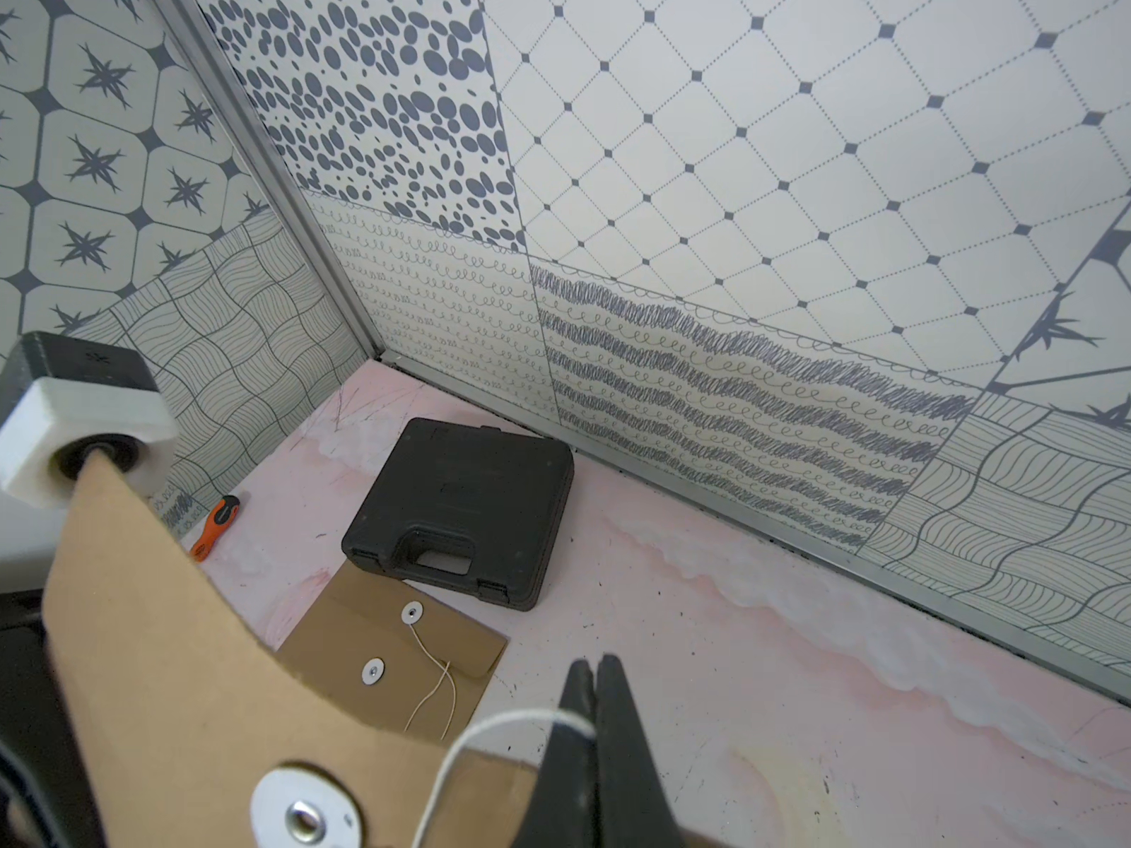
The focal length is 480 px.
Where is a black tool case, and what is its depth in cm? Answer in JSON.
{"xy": [459, 507], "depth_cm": 55.5}
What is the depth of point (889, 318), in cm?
35.1
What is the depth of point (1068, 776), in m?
0.416
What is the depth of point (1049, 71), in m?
0.232
